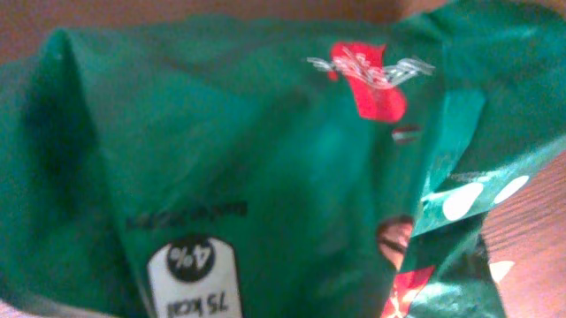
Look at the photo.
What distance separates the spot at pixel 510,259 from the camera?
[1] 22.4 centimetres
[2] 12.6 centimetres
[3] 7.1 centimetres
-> 1
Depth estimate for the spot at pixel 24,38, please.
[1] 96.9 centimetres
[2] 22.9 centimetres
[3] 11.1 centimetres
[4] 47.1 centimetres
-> 3
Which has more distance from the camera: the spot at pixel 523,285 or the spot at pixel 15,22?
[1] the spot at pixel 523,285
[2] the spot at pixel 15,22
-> 1
